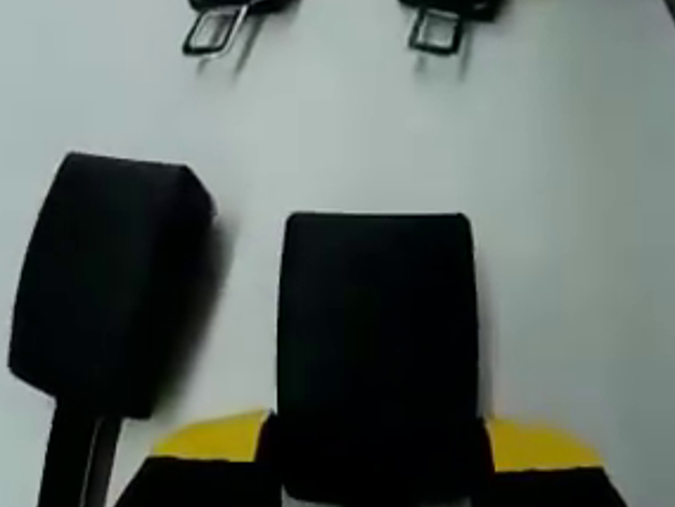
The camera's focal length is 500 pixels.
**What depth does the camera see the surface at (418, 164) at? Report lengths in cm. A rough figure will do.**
17 cm

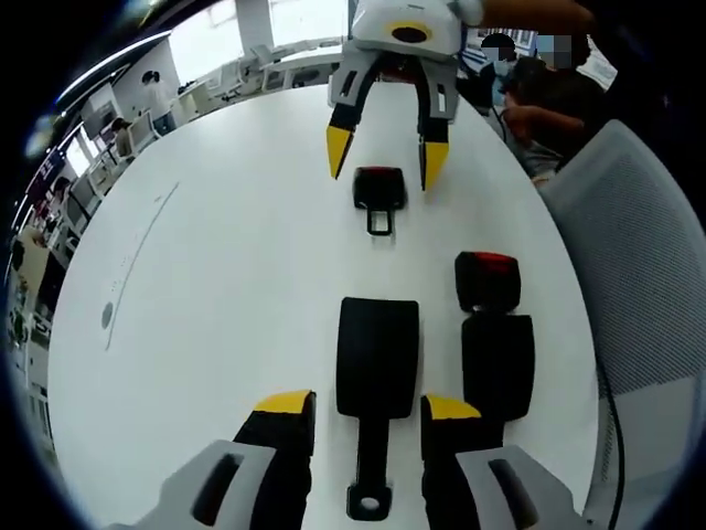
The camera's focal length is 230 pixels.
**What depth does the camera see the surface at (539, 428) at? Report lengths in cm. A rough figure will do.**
12 cm

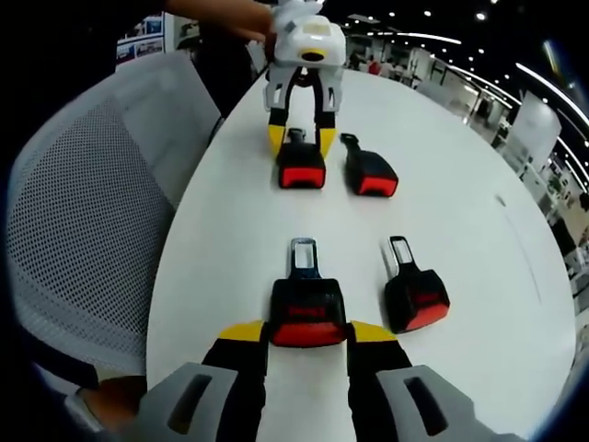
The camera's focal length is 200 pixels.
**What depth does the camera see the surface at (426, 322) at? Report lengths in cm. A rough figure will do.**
12 cm

